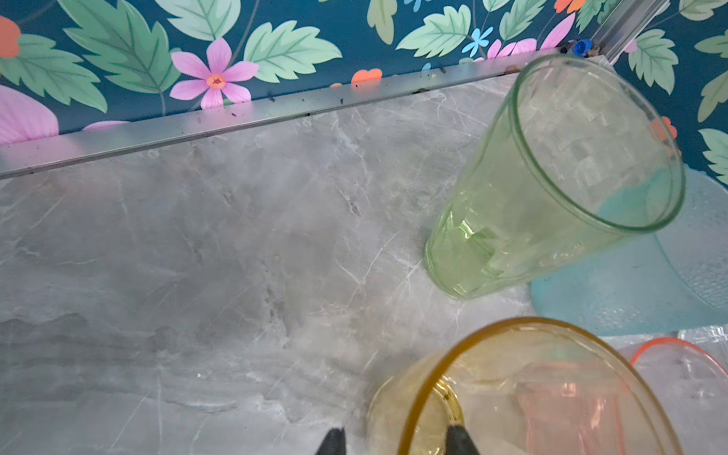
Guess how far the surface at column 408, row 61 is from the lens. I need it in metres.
0.349
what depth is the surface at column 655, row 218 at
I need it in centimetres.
13.1
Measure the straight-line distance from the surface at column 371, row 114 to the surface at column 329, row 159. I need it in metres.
0.059
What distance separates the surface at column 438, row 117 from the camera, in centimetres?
31.9
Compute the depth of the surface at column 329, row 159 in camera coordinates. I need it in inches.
11.0
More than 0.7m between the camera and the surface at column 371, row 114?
no
